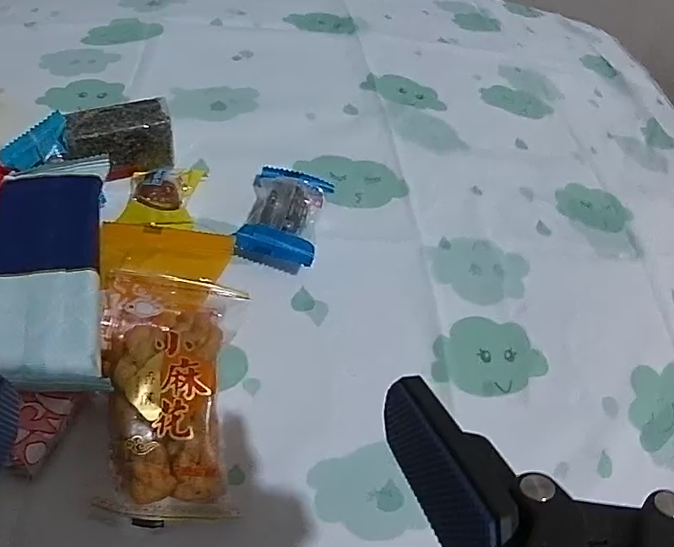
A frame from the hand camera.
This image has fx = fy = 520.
Q1. What's the range from the camera to pixel (466, 310)?
A1. 26.7 cm

Q2. What's the range from the camera to pixel (497, 308)?
A2. 27.2 cm

Q3. What's the range from the camera to pixel (383, 241)?
A3. 28.4 cm

Q4. What's the range from the camera to pixel (112, 529)?
A4. 16.8 cm

Q5. What's the range from the camera to pixel (198, 127)?
A5. 31.4 cm

Q6. What's the range from the camera to pixel (435, 219)?
A6. 30.2 cm

